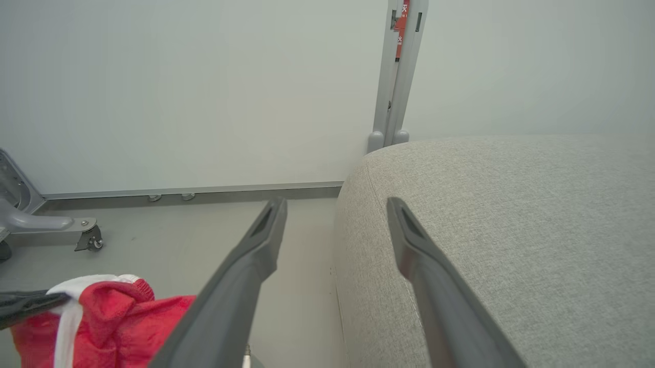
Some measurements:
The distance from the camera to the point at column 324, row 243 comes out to 66.0 cm.
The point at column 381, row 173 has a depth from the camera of 34.1 cm.
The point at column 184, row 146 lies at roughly 63.7 cm from the camera.
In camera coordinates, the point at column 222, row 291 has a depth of 6.6 cm.
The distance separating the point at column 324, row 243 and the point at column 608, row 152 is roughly 55.6 cm.
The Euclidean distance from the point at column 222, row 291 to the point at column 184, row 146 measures 67.5 cm.
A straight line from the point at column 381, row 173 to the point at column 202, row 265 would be 50.6 cm long.
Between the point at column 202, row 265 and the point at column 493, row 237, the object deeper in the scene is the point at column 202, row 265.
